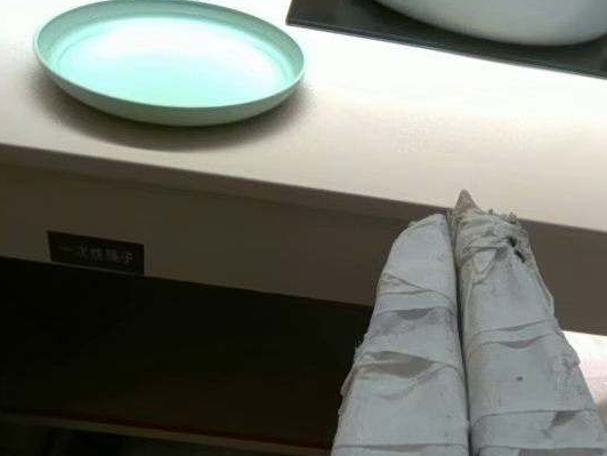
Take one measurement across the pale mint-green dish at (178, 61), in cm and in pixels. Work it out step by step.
True size ~ 19.6 cm
Opposite edges: (40, 61), (304, 61)
Size in the image = 304 - 40 = 264 px
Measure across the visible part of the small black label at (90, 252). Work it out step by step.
True size ~ 6.8 cm
Opposite edges: (49, 246), (143, 260)
Size in the image = sqrt((143 - 49)**2 + (260 - 246)**2) = 95 px
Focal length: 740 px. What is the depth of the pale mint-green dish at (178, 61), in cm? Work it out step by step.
Depth = focal length * true size / size in the image = 740 * 19.6 / 264 = 54.9 cm
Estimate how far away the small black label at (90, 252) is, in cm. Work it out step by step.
Depth = focal length * true size / size in the image = 740 * 6.8 / 95 = 53.0 cm
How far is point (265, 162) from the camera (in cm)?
50.6
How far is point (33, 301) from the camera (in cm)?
94.5
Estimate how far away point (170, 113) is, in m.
0.501
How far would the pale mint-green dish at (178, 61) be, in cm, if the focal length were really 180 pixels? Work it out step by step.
Depth = focal length * true size / size in the image = 180 * 19.6 / 264 = 13.4 cm
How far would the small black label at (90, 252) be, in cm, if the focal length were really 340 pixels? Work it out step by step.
Depth = focal length * true size / size in the image = 340 * 6.8 / 95 = 24.3 cm
